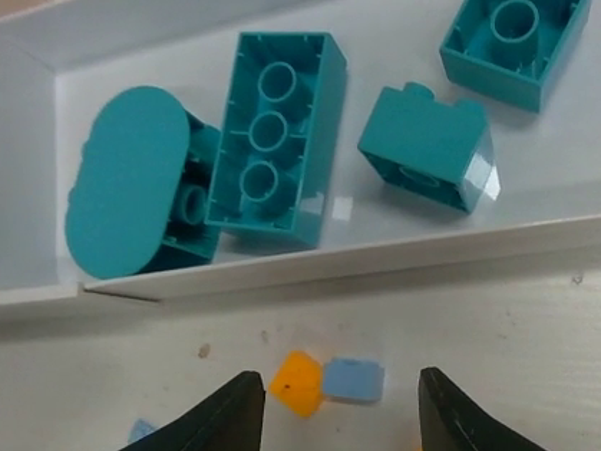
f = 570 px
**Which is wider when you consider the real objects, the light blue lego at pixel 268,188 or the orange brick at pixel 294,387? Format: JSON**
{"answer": "light blue lego"}

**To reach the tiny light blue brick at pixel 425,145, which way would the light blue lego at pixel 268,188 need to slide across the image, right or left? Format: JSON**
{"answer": "right"}

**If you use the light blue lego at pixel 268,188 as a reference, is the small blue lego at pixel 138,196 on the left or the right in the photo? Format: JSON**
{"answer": "left"}

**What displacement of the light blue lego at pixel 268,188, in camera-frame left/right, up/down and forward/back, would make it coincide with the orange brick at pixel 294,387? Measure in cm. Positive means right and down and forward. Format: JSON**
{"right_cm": 0.9, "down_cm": 6.4, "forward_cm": -0.1}

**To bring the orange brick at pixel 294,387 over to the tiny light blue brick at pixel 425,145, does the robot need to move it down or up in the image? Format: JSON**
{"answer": "up"}

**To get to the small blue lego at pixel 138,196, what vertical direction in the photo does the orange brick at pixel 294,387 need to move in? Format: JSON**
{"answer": "up"}

